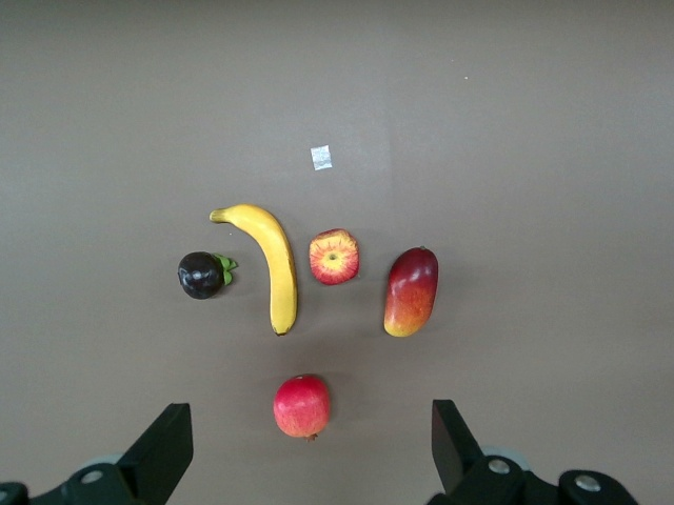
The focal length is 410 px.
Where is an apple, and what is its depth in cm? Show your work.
Position in the image: (333, 247)
Edges: (333, 229), (333, 284)
Span in pixels = 284 - 229 = 55 px
Actual span ~ 6.8 cm
Distance from the camera = focal length * actual span / span in pixels = 410 * 6.8 / 55 = 50.7 cm
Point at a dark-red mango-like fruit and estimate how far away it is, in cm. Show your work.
Position in the image: (413, 276)
Edges: (407, 336), (416, 247)
Span in pixels = sqrt((416 - 407)**2 + (336 - 247)**2) = 89 px
Actual span ~ 11.6 cm
Distance from the camera = focal length * actual span / span in pixels = 410 * 11.6 / 89 = 53.4 cm
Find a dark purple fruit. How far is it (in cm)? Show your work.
Position in the image: (204, 273)
Edges: (178, 270), (230, 281)
Span in pixels = sqrt((230 - 178)**2 + (281 - 270)**2) = 53 px
Actual span ~ 6.7 cm
Distance from the camera = focal length * actual span / span in pixels = 410 * 6.7 / 53 = 51.8 cm
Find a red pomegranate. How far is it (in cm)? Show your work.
Position in the image: (302, 397)
Edges: (301, 375), (301, 437)
Span in pixels = 437 - 375 = 62 px
Actual span ~ 7.9 cm
Distance from the camera = focal length * actual span / span in pixels = 410 * 7.9 / 62 = 52.2 cm
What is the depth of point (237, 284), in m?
0.570
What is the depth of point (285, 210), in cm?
55.6
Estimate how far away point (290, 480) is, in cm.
60.6
